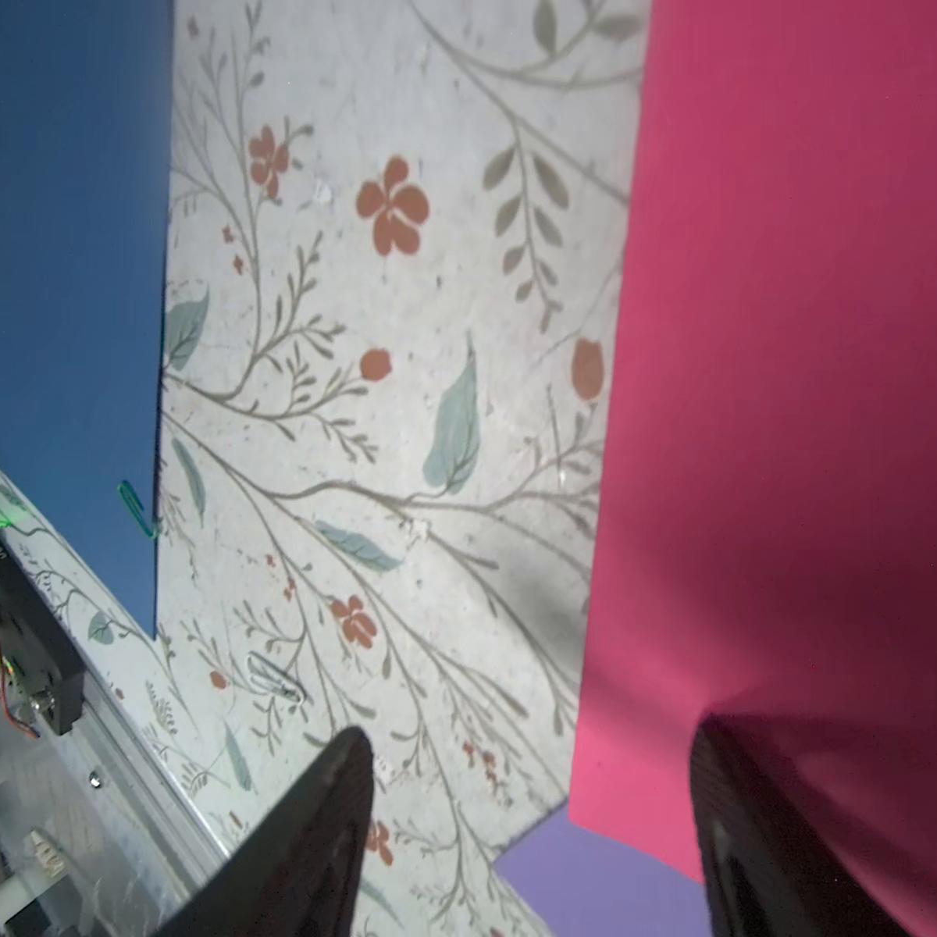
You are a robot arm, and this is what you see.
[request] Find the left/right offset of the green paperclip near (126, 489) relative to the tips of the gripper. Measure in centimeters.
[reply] 14.4 cm to the left
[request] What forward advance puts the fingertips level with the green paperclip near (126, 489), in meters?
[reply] 0.095 m
